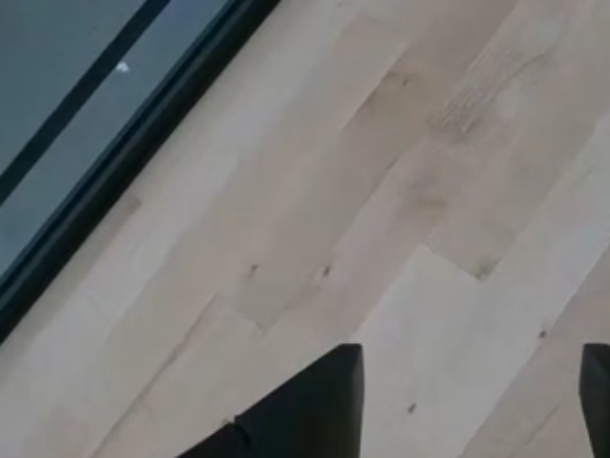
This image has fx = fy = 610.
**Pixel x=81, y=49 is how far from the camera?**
About 72.9 inches from the camera.

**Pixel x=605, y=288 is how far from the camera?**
About 12.4 inches from the camera.

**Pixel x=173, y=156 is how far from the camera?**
About 18.2 inches from the camera.

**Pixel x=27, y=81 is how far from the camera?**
About 74.5 inches from the camera.

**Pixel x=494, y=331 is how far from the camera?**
About 13.1 inches from the camera.

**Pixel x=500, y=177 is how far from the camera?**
About 14.2 inches from the camera.

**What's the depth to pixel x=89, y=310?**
Roughly 17.6 inches from the viewpoint.

